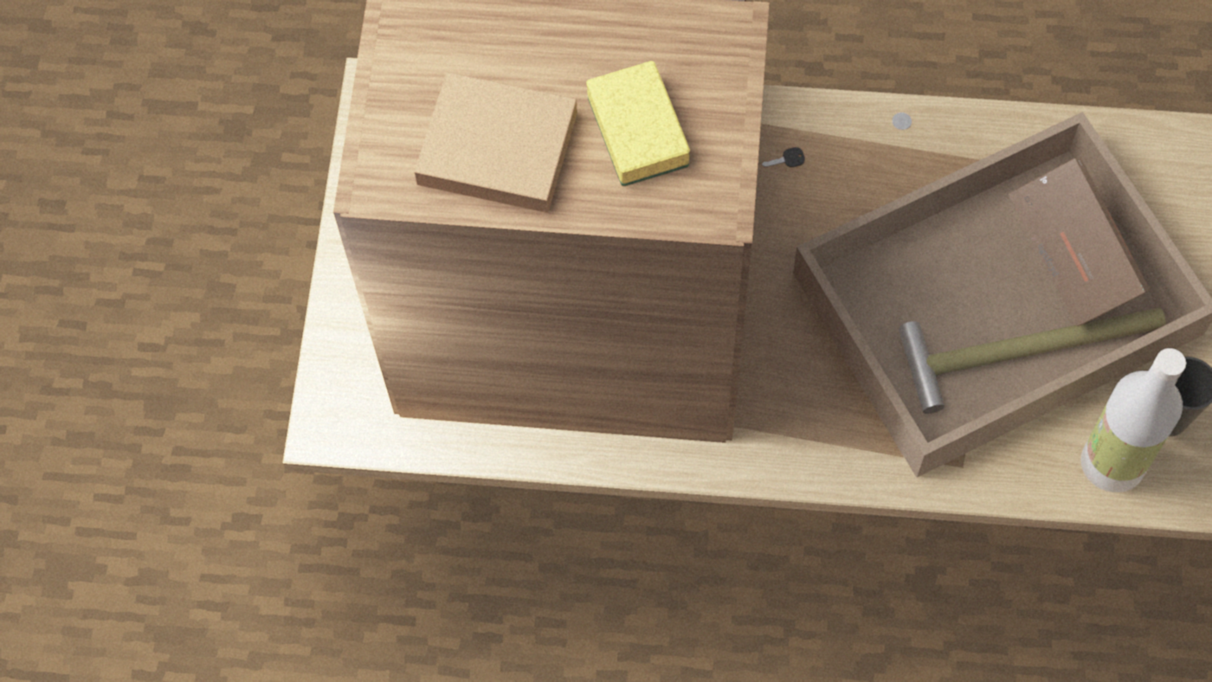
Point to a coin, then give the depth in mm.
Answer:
(901, 121), 2676 mm

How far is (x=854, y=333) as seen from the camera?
2479 millimetres

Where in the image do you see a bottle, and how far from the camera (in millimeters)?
[1134, 425], 2300 millimeters

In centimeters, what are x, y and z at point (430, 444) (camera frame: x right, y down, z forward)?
(-20.9, 12.3, 251.4)

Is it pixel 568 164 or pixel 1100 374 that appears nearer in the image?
pixel 568 164

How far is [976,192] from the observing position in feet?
8.605

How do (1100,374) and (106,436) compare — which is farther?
(106,436)

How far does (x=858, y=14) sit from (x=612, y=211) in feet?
5.030

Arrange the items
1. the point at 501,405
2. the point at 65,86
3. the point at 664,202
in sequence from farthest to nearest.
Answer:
the point at 65,86 → the point at 501,405 → the point at 664,202

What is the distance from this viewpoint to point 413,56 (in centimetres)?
211.5

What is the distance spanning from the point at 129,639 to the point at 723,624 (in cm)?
86.0

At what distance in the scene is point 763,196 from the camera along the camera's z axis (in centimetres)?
263.9

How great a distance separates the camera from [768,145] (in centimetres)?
266.7

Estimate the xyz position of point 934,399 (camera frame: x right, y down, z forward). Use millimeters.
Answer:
(388, 69, 2493)

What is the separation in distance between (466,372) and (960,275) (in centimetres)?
63.7

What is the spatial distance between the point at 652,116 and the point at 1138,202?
30.60 inches

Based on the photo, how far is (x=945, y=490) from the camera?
247.9cm

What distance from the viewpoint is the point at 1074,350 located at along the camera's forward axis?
2.543 m

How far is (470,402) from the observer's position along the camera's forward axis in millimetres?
2463
